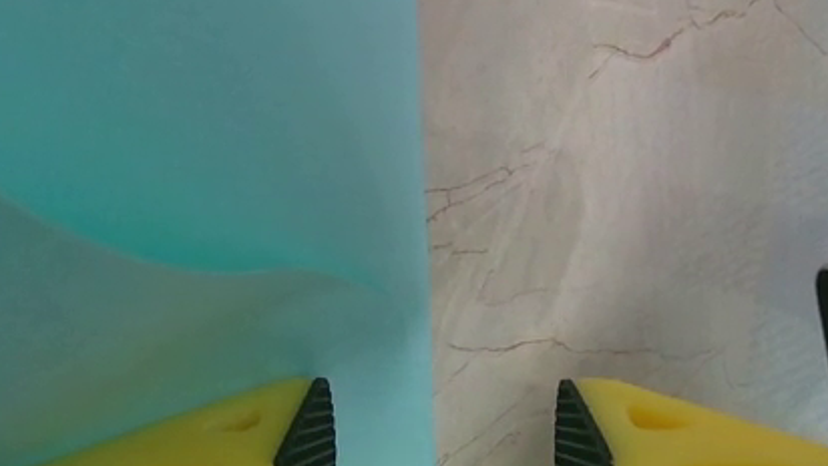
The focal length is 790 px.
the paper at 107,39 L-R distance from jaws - left by 30 mm
